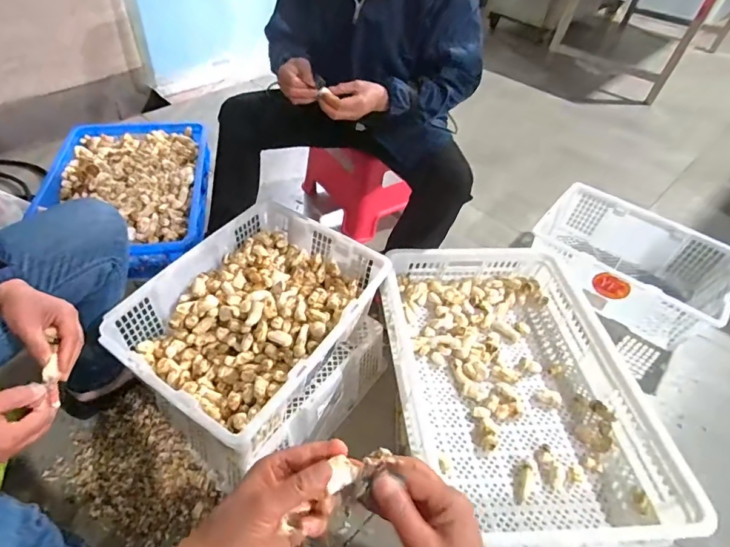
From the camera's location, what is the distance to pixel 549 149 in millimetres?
2051

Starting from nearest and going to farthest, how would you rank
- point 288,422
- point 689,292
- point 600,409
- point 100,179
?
point 288,422
point 600,409
point 100,179
point 689,292

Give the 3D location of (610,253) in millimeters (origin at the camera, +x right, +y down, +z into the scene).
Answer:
(820, -68, 1551)

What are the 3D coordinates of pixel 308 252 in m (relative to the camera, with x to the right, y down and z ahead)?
(-0.135, -0.048, 0.984)

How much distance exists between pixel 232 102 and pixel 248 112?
0.043 metres

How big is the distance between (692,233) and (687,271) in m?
0.125

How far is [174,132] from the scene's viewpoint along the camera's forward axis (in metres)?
1.335

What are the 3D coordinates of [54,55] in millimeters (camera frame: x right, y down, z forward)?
(-1378, -966, 1745)

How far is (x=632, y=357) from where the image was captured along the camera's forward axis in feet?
4.187

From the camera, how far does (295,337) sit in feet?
2.606

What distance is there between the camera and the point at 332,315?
85.6 cm

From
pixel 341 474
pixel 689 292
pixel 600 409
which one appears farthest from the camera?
pixel 689 292

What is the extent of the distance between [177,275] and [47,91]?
1656 millimetres

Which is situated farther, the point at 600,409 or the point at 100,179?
the point at 100,179

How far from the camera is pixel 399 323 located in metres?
0.937

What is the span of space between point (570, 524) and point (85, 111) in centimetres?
239.6

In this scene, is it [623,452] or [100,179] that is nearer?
[623,452]

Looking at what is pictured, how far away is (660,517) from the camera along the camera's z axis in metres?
0.756

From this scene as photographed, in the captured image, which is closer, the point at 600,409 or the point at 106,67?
the point at 600,409

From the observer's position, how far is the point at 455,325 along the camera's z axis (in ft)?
3.241

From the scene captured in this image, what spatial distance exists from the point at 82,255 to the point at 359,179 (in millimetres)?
894

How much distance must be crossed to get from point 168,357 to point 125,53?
1876mm

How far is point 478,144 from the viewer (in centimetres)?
213.3
